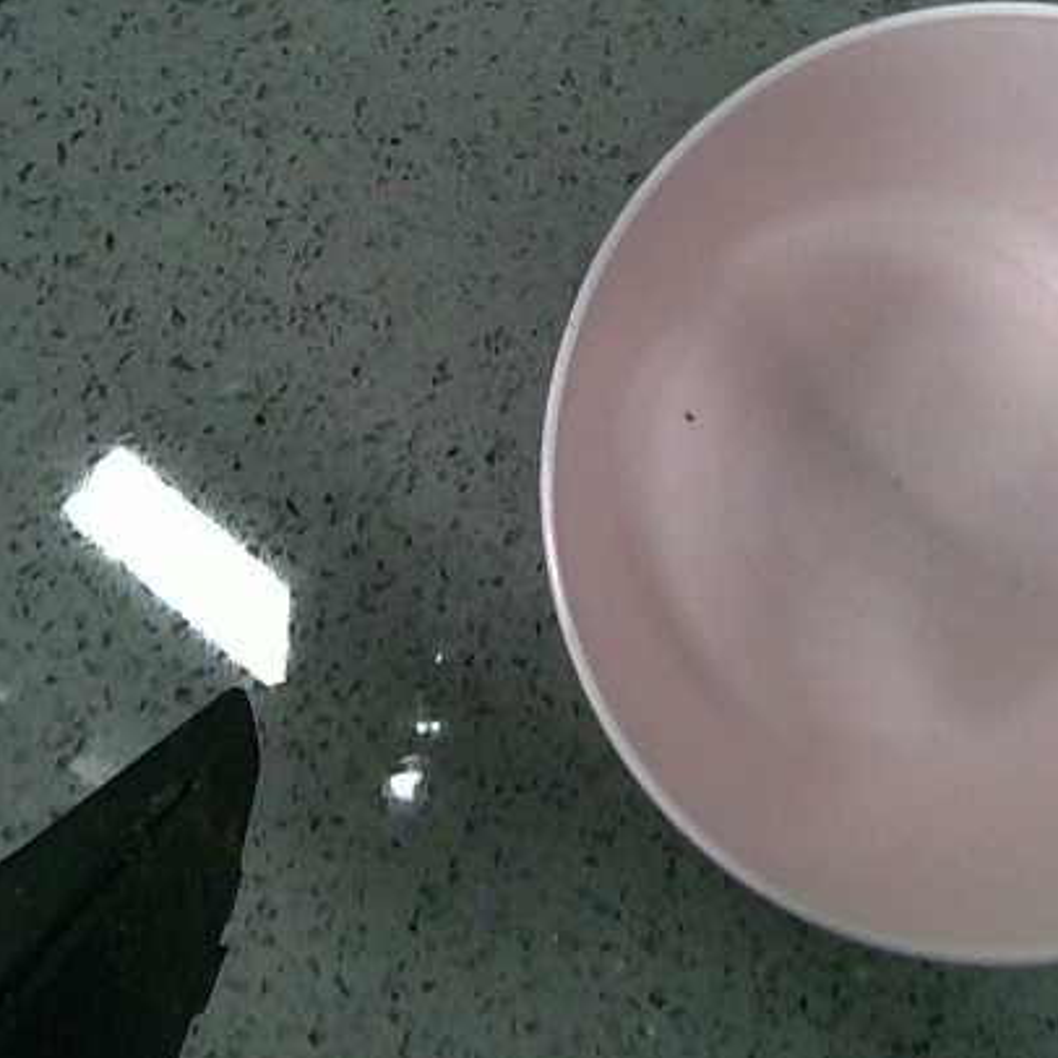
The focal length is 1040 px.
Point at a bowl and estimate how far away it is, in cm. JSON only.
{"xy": [981, 394], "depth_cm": 17.4}
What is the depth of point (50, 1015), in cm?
6.8
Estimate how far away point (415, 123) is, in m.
0.17
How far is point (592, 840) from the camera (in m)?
0.17
